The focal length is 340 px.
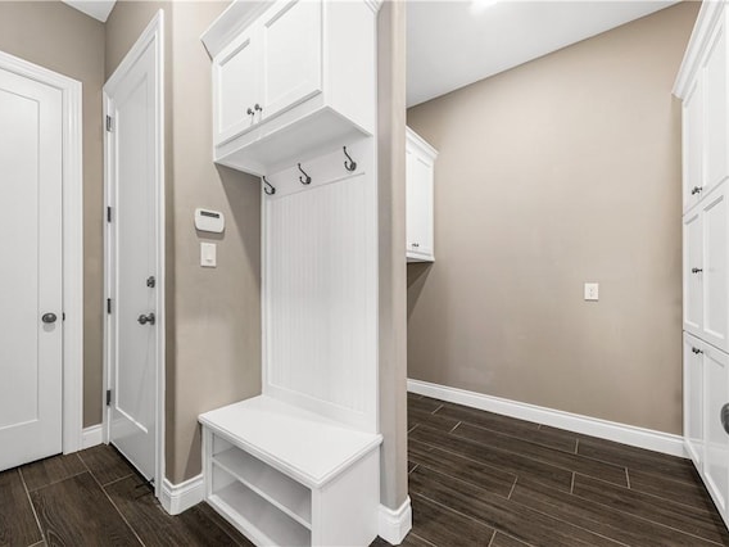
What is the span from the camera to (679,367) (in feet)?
7.08

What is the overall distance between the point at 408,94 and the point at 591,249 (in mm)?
2043

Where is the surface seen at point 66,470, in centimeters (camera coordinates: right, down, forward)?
(-170, 112, 185)

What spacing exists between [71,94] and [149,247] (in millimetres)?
1285

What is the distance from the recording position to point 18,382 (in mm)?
1886

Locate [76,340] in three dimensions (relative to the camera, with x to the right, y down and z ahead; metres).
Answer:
(-1.85, 0.43, 2.09)

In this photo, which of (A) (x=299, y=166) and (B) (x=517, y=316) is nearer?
(A) (x=299, y=166)

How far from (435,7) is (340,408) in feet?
8.16

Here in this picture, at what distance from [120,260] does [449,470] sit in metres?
2.36

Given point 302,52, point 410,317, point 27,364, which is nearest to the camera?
point 302,52

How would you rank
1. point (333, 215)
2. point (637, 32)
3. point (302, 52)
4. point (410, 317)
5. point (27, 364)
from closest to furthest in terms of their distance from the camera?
1. point (302, 52)
2. point (333, 215)
3. point (27, 364)
4. point (637, 32)
5. point (410, 317)

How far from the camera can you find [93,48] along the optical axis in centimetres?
222

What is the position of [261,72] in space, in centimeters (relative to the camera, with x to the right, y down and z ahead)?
(-46, -89, 147)

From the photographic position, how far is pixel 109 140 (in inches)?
85.0

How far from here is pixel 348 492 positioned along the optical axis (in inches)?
51.2

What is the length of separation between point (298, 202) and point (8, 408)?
2.04 m

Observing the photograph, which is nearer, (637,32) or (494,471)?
(494,471)

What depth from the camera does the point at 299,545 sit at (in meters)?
1.32

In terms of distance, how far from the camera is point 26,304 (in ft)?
6.27

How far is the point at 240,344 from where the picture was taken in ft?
5.97

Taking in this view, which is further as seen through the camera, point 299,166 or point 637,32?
point 637,32

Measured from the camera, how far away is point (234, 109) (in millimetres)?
1605

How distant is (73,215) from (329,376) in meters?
1.95
